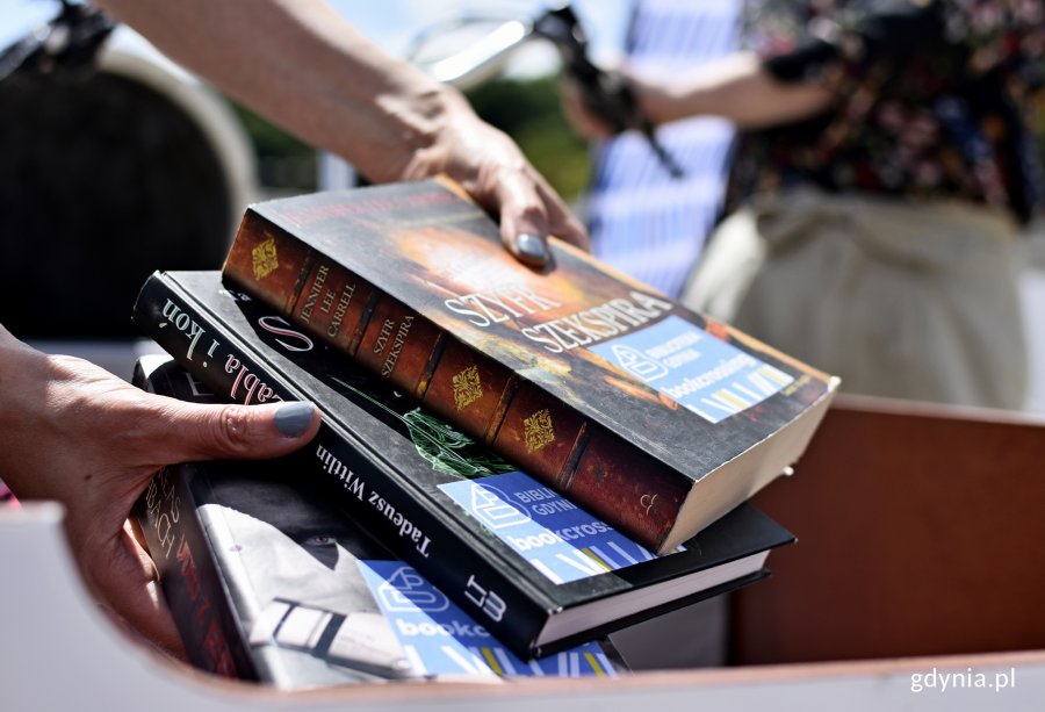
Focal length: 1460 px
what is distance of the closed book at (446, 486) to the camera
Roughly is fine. About 49 centimetres.
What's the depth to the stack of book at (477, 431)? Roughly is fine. About 52 centimetres.
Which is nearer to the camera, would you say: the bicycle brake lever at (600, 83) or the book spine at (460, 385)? The book spine.
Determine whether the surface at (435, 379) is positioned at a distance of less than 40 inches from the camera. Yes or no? Yes.
